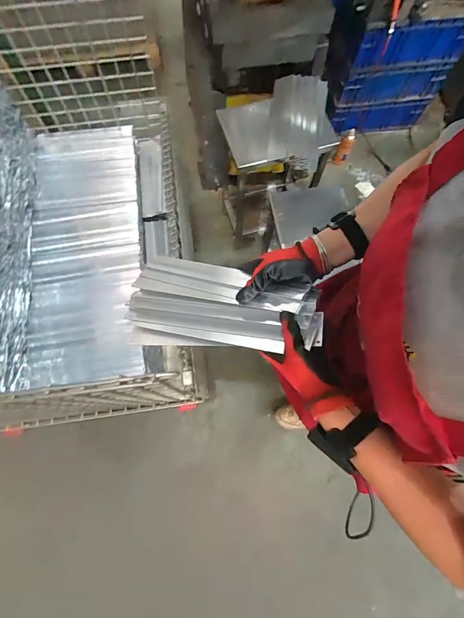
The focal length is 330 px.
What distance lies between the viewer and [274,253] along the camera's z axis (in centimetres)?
47.8

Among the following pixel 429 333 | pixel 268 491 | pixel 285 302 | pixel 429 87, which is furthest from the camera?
pixel 429 87

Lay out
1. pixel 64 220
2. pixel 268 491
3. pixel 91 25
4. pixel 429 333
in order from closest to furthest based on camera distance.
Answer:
pixel 429 333 → pixel 91 25 → pixel 64 220 → pixel 268 491

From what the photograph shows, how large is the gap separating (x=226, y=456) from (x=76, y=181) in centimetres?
113.8

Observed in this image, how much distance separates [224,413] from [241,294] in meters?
0.915

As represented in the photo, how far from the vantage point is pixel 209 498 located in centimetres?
122.4

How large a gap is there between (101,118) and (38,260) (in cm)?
53.9

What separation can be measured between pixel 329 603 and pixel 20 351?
1.285 metres

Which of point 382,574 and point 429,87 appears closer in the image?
point 382,574

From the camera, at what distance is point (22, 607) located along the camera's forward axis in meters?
1.294

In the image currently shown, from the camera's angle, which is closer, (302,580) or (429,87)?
(302,580)

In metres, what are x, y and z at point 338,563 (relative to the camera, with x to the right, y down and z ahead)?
(0.377, 0.901, 1.169)

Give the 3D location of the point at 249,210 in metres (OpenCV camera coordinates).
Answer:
(0.081, -0.453, 1.517)

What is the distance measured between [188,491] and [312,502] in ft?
1.544

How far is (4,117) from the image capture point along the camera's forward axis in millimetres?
974

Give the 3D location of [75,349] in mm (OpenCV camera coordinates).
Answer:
(-434, 114, 920)

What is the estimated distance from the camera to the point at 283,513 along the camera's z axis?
1239 mm

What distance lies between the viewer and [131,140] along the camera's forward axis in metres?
1.177

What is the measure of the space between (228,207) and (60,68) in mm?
744

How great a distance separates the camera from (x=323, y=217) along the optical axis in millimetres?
975

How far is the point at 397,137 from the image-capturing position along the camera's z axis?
64.72 inches

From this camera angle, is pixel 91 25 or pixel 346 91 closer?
pixel 91 25

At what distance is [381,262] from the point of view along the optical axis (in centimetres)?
26.9
